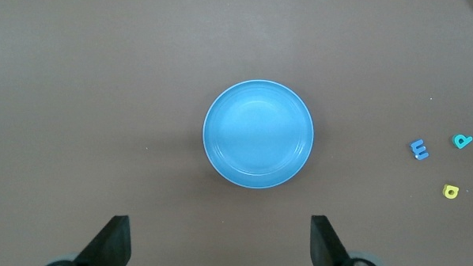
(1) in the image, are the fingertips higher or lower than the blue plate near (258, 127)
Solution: Lower.
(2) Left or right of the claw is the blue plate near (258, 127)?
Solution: Right.
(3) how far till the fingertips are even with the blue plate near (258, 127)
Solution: Around 403 mm.
